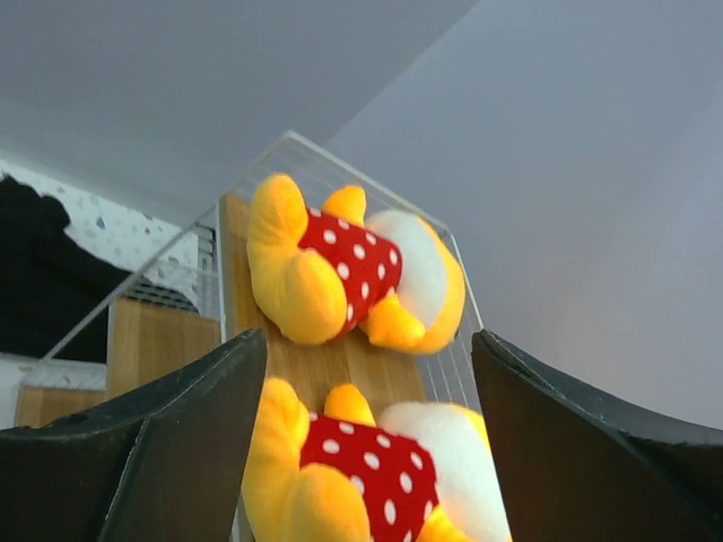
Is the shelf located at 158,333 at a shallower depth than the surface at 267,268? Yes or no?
No
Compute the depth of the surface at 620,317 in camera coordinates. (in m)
About 0.364m.
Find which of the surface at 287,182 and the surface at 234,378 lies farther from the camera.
The surface at 287,182.
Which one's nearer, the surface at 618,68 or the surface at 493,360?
The closer one is the surface at 493,360.
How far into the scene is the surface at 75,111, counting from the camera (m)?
0.609m or so.
